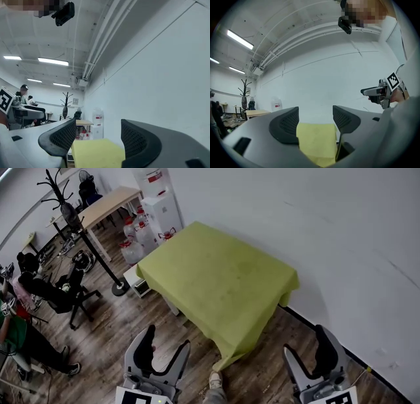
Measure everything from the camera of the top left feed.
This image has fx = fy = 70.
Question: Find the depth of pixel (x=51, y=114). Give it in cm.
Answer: 402.1 cm

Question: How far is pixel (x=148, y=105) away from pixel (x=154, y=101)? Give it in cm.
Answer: 9.7 cm

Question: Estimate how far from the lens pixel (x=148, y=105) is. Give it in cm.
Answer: 73.5 cm

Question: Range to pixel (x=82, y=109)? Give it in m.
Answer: 5.226 m

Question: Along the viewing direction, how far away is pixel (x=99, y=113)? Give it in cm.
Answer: 174.8 cm

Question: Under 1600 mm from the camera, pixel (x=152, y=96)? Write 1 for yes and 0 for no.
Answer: 1

